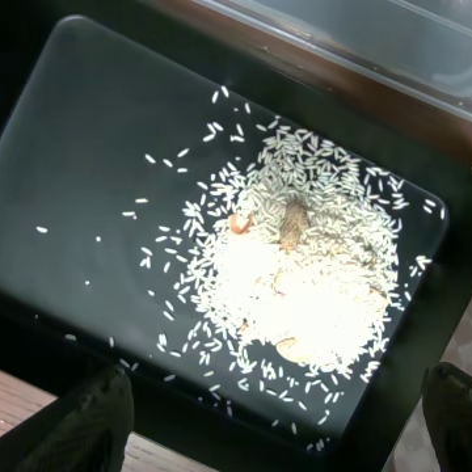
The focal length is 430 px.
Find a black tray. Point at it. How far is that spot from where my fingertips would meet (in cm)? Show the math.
Where the fingertips would meet: pixel (270, 387), depth ≈ 9.5 cm
Black tray: pixel (16, 342), depth ≈ 22.8 cm
Ahead = object depth − fingertip depth = 22.8 − 9.5 = 13.3 cm
Right of the fingertips ≈ -13.8 cm
Down from the fingertips ≈ 2.3 cm
Straight-line distance = √(ahead² + right² + down²) = √(13.3² + (-13.8)² + 2.3²) = 19.3 cm
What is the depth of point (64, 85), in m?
0.234
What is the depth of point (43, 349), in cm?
23.3
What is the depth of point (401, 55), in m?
0.230
